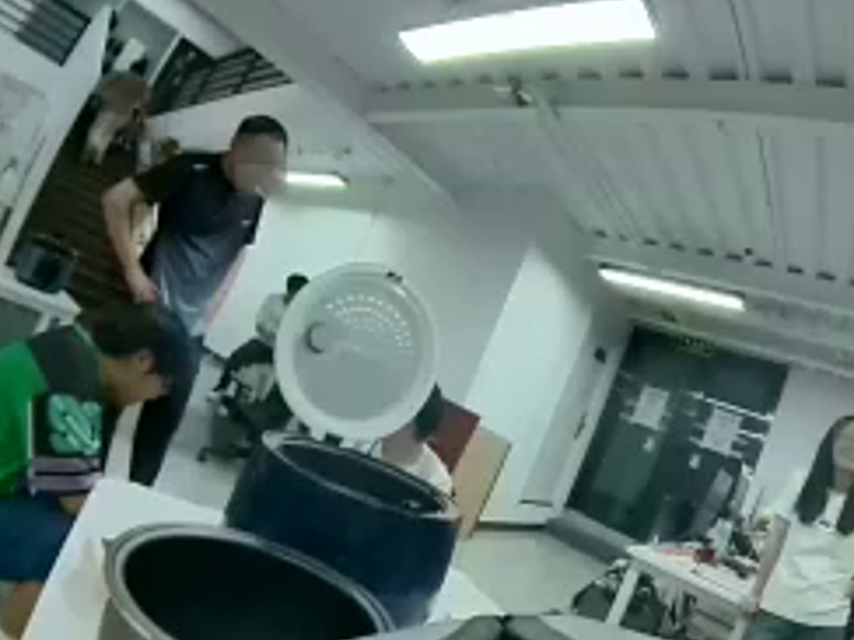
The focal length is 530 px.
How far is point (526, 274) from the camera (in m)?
4.160
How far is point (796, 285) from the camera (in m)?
3.671
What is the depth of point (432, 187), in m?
4.354
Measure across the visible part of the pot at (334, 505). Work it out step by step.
True size ≈ 25.9 cm
Edges: (250, 459), (443, 573)
Size in pixels = √((443 - 250)² + (573 - 459)²) = 224 px
